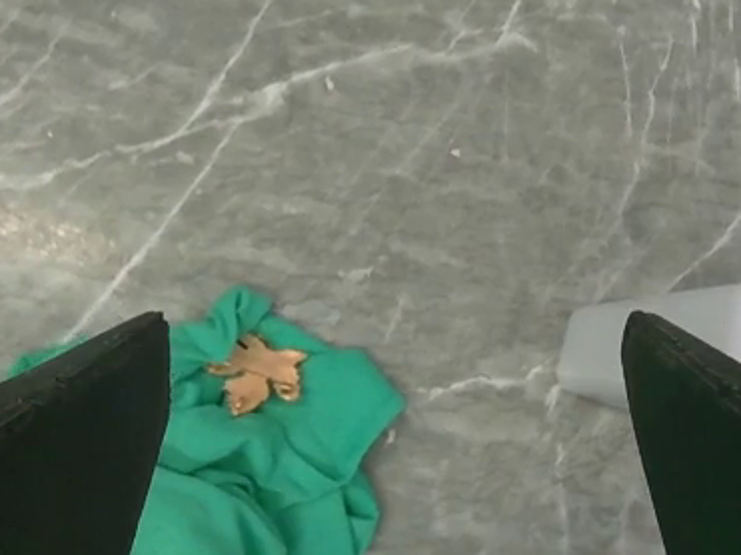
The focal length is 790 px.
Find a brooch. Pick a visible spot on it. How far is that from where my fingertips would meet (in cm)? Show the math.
Where the fingertips would meet: pixel (395, 331), depth ≈ 14.9 cm
Brooch: pixel (258, 372), depth ≈ 37.0 cm
Forward = object depth - fingertip depth = 37.0 - 14.9 = 22.1 cm
Right of the fingertips ≈ -7.2 cm
Down from the fingertips ≈ 4.7 cm
Distance = sqrt(forward^2 + right^2 + down^2) = sqrt(22.1^2 + (-7.2)^2 + 4.7^2) = 23.7 cm
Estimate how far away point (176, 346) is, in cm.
36.6
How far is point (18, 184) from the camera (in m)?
0.377
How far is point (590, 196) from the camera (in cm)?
43.8
